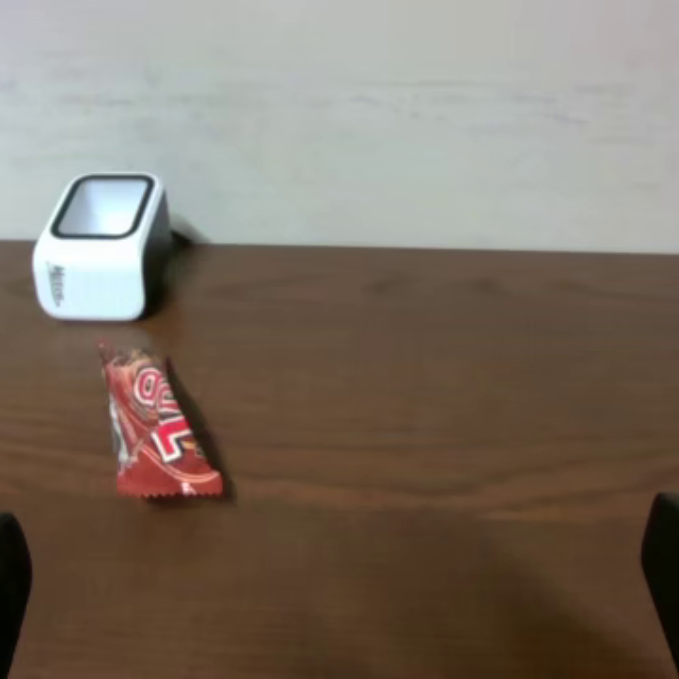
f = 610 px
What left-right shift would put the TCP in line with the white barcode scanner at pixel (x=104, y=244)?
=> Maybe 16.7 centimetres to the left.
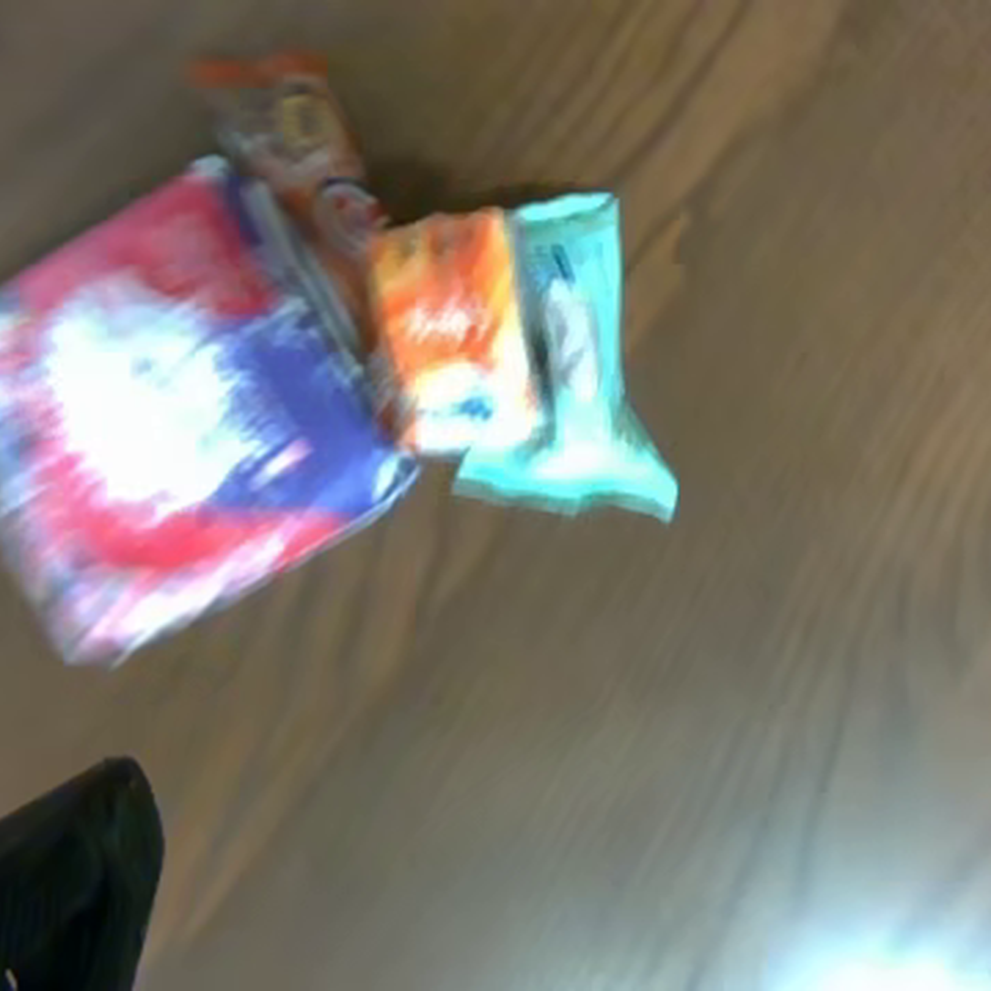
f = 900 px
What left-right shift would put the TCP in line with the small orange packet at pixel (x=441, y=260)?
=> Maybe 4.9 centimetres to the left.
